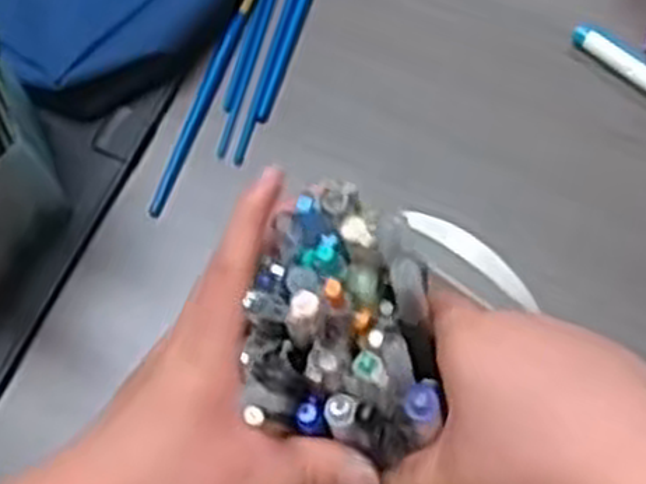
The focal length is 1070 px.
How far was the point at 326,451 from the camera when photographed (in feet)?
1.271

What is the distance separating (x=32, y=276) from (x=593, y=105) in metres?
0.303

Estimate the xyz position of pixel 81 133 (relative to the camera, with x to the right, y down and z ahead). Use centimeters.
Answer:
(-12.6, -5.7, 55.9)

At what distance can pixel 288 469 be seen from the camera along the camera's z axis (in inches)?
15.28

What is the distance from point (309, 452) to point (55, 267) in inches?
8.31

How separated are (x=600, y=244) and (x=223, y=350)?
23.6 cm

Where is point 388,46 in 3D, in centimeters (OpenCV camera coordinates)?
(3.6, -10.8, 58.0)

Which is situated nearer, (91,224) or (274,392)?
(274,392)

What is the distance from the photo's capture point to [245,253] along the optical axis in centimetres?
38.7

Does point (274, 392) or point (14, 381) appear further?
point (14, 381)

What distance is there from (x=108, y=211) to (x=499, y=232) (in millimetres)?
201

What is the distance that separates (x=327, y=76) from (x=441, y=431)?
251 millimetres

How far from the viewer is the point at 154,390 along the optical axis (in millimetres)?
391

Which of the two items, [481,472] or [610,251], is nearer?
[481,472]

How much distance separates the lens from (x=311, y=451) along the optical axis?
1.271 ft

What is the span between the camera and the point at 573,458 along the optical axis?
328mm

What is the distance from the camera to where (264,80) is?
0.574 m

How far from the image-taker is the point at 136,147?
22.23 inches

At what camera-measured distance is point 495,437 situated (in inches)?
13.72

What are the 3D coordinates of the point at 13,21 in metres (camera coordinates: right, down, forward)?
(-0.160, -0.115, 0.550)

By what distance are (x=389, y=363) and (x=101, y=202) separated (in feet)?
0.774
